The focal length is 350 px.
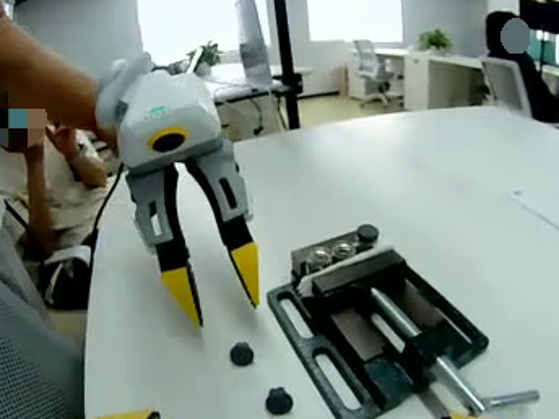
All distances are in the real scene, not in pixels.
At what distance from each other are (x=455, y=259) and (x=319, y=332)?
0.17 m

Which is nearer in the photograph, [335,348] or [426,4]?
[335,348]

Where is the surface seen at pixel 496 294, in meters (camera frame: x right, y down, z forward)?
(0.206, 0.075, 0.274)

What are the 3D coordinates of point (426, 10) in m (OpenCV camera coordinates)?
(1.926, -2.755, 3.806)

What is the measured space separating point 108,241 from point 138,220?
0.776 ft

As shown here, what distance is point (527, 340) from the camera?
0.723ft

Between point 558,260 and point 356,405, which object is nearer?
point 356,405

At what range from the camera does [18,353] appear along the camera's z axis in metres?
0.21

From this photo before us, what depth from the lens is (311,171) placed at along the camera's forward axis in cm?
56.6

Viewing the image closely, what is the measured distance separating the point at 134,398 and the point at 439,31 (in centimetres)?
404.0

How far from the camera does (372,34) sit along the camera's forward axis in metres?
3.88

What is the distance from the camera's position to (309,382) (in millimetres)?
229

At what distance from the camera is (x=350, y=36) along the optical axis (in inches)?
151.02

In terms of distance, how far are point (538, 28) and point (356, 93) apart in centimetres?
225.3

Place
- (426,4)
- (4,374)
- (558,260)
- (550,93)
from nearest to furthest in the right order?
(4,374)
(558,260)
(550,93)
(426,4)

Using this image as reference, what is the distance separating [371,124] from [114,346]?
28.09 inches

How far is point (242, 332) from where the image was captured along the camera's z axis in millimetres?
282

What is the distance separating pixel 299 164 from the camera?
599 mm

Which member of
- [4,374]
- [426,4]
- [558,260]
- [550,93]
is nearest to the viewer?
[4,374]

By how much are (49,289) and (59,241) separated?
196 mm

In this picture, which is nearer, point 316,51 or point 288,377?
point 288,377

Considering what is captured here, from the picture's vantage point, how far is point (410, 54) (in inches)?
122.17

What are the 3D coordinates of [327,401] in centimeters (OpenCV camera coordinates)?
(3.3, 13.2, 21.0)
